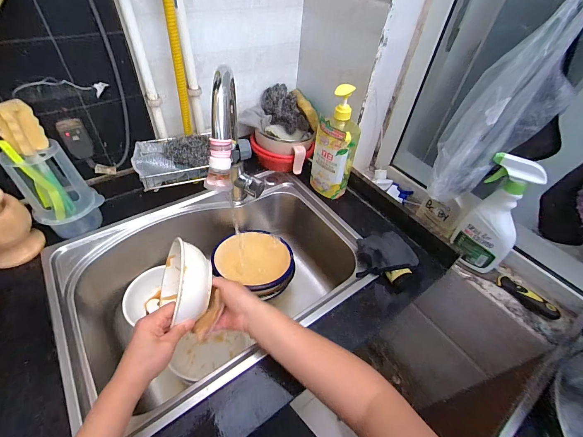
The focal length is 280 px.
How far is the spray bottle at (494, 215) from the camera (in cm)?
55.0
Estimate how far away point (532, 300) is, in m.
0.558
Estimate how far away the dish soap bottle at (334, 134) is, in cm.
66.2
